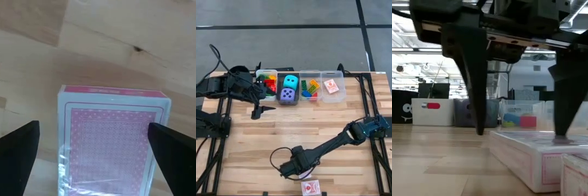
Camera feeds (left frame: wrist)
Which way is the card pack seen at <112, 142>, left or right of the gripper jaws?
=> Right
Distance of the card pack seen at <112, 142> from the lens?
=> 109 millimeters
